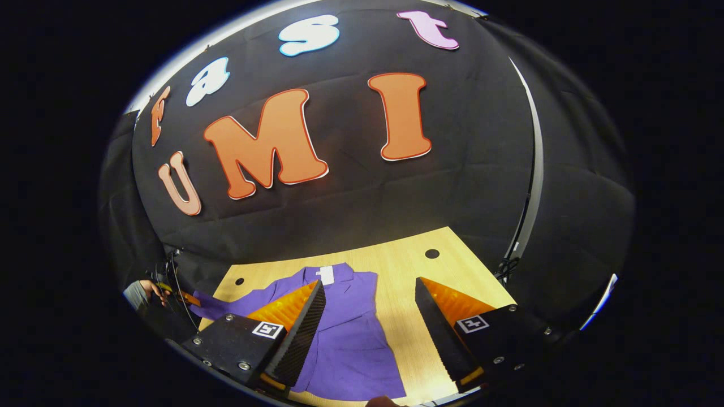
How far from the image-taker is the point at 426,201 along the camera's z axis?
641 mm

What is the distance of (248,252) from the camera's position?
2.218 feet

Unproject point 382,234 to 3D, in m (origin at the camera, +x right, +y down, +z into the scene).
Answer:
(0.078, 0.115, 0.719)

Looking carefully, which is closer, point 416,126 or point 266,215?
point 416,126

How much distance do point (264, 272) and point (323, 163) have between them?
0.599 m

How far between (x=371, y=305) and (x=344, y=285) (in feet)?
0.446

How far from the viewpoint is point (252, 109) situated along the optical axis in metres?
0.356

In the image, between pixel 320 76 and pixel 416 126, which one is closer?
pixel 320 76

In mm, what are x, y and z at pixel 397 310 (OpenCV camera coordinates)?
(95, 318, 429)

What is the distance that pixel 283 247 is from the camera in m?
0.691

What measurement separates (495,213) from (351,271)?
0.666 meters

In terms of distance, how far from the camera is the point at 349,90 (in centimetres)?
37.9

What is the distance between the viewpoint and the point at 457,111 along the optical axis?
17.38 inches

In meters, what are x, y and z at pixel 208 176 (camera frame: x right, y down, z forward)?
(-0.524, -0.124, 0.444)

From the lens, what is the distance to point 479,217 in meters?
0.682

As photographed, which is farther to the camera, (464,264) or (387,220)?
(387,220)

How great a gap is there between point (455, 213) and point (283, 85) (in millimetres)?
797

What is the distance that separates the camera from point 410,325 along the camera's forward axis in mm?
368

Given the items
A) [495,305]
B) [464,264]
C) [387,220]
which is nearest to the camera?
[495,305]

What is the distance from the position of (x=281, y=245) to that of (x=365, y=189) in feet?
1.399

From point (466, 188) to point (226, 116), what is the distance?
0.866m

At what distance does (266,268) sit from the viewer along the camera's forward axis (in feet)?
2.325

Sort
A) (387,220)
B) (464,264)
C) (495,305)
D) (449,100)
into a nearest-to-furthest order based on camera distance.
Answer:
(495,305) < (449,100) < (464,264) < (387,220)
